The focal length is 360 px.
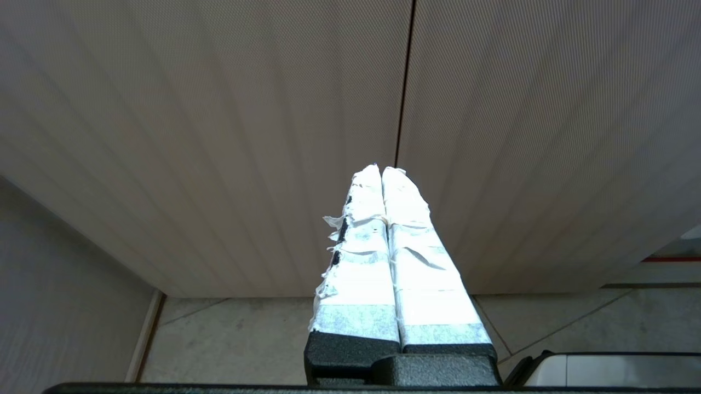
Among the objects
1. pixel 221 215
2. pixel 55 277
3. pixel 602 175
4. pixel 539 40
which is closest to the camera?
pixel 539 40

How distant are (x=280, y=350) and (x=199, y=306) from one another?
0.21 metres

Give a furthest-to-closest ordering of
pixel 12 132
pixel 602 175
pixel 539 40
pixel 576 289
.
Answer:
pixel 576 289, pixel 602 175, pixel 12 132, pixel 539 40

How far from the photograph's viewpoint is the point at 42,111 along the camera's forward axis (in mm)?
310

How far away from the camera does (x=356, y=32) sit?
246 millimetres

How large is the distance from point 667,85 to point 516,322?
56.4 cm

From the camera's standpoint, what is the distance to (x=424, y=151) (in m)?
0.35

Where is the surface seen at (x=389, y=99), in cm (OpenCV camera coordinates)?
(3.1, -8.3, 29.5)

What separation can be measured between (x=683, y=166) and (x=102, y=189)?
2.096ft

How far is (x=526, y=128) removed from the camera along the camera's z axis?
0.32 m

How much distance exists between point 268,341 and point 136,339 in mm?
255

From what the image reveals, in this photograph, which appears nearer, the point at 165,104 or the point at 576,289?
the point at 165,104

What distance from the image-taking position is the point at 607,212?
0.45m

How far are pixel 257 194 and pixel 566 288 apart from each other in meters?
0.62

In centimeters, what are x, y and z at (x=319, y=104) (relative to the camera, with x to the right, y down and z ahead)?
(-2.7, -8.0, 29.9)

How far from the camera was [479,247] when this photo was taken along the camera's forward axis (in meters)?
0.53

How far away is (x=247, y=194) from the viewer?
1.346 ft

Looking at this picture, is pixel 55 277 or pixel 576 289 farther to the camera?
pixel 576 289

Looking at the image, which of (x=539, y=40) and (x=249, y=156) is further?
(x=249, y=156)

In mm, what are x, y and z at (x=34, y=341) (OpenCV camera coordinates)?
(-428, 191, 476)

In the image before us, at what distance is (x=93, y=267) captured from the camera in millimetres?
583

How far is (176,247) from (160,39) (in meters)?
0.36

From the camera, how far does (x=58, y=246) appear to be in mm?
517
